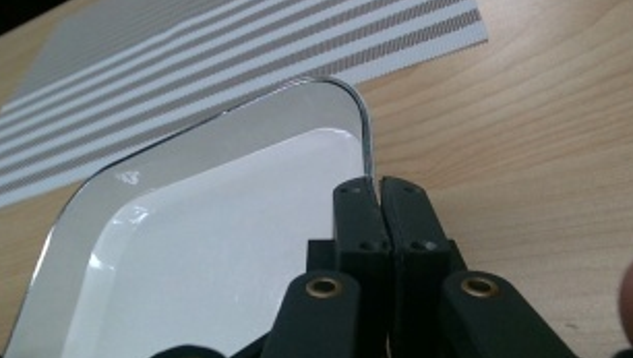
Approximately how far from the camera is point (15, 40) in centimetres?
59.9

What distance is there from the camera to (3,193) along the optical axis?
0.353m

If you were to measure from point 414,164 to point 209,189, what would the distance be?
10.2 cm

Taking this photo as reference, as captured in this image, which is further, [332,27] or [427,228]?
[332,27]

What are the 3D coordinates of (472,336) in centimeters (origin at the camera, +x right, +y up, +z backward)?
(2.1, -2.1, -5.9)

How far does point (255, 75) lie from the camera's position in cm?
28.6

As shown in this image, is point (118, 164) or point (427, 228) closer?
point (427, 228)

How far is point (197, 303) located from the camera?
7.43 inches

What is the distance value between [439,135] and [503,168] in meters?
0.033

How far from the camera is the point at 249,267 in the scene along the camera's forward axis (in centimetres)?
18.6

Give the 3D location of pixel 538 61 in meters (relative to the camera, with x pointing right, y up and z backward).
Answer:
(0.096, 0.051, -0.190)

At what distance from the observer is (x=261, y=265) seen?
18.3 cm

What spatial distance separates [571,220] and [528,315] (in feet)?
0.327

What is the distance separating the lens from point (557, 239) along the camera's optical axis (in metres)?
0.144

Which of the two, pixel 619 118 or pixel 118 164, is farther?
pixel 118 164

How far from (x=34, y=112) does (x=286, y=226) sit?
1.142 ft

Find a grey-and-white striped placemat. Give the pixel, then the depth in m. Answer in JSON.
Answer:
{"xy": [243, 34], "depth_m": 0.325}

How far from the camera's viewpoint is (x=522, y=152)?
16.8 centimetres
